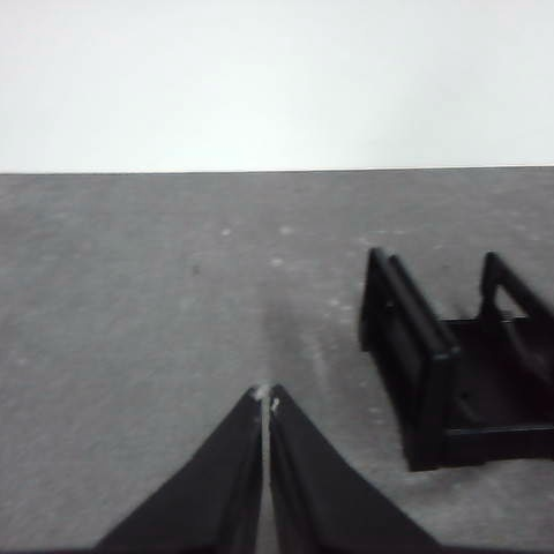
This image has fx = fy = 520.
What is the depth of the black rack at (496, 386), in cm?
33.7
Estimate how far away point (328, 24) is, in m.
0.636
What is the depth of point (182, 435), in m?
0.306
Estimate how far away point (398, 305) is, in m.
0.301
